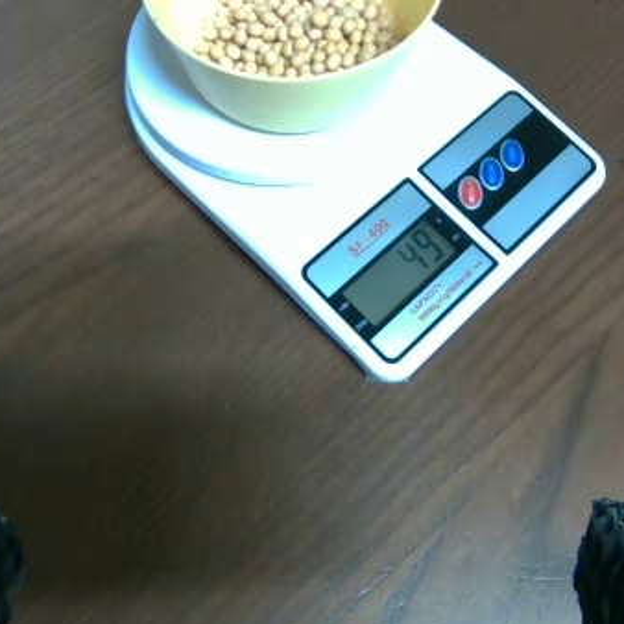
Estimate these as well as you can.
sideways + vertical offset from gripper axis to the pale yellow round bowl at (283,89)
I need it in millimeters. Left by 7 mm, then up by 57 mm
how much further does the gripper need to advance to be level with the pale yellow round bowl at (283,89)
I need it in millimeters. 157 mm
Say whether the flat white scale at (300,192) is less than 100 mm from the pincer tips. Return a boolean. False
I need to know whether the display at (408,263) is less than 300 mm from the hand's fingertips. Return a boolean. True
